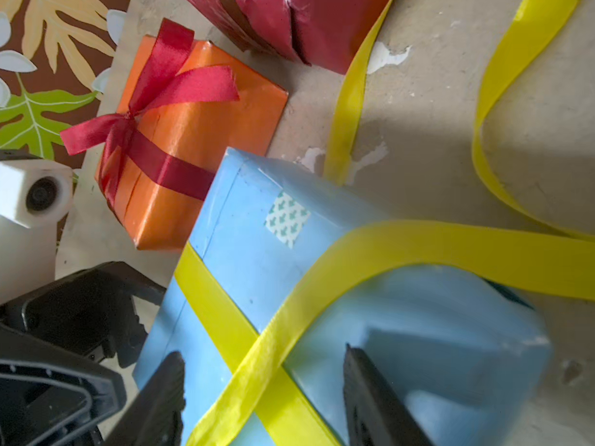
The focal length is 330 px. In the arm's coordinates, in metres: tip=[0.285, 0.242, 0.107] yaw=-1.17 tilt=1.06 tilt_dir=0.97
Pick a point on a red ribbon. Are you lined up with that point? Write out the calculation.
Red ribbon: at (205, 84)
Spot straight below the gripper: (306, 363)
Gap right in the picture ≈ -0.069 m
Gap up in the picture ≈ 0.138 m
Picture right, in the arm's axes = (cos(yaw), sin(yaw)) = (cos(-1.17), sin(-1.17)) = (0.390, -0.921)
Picture up, in the arm's axes = (-sin(yaw), cos(yaw)) = (0.921, 0.390)
Move = gap right × picture right + gap up × picture up = -0.069 × (0.390, -0.921) + 0.138 × (0.921, 0.390) = (0.100, 0.117) m
Goal = tip + move = (0.285, 0.242) + (0.100, 0.117) = (0.385, 0.359) m
Distance to move = √(0.100² + 0.117²) = 0.154 m
Lined up (within 0.02 m)? 0.154 ≥ 0.02, so no
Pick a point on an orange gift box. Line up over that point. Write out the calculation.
Orange gift box: at (192, 130)
Spot straight below the gripper: (306, 363)
Gap right in the picture ≈ -0.087 m
Gap up in the picture ≈ 0.117 m
Picture right, in the arm's axes = (cos(yaw), sin(yaw)) = (cos(-1.17), sin(-1.17)) = (0.390, -0.921)
Picture up, in the arm's axes = (-sin(yaw), cos(yaw)) = (0.921, 0.390)
Move = gap right × picture right + gap up × picture up = -0.087 × (0.390, -0.921) + 0.117 × (0.921, 0.390) = (0.074, 0.126) m
Goal = tip + move = (0.285, 0.242) + (0.074, 0.126) = (0.359, 0.368) m
Distance to move = √(0.074² + 0.126²) = 0.146 m
Lined up to begin with (within 0.02 m)? 0.146 ≥ 0.02, so no
